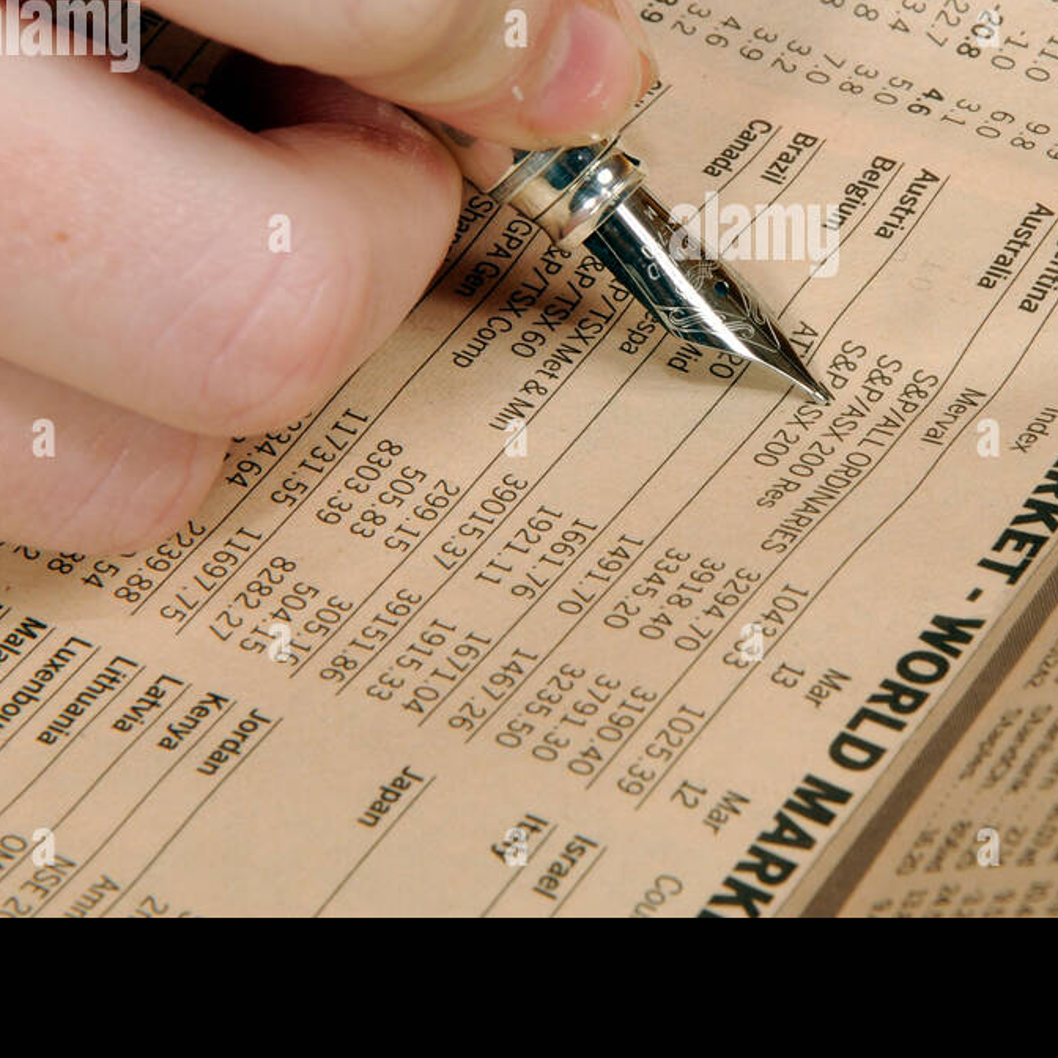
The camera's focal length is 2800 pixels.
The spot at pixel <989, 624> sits 182 millimetres from the camera.
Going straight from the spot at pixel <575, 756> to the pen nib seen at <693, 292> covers 37 millimetres.
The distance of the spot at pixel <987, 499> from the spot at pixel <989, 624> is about 10 millimetres.
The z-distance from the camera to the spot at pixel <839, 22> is 222 millimetres.
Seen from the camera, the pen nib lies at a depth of 196 millimetres.
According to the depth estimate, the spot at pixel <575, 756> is 175 millimetres from the camera.
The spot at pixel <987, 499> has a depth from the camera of 189 millimetres.
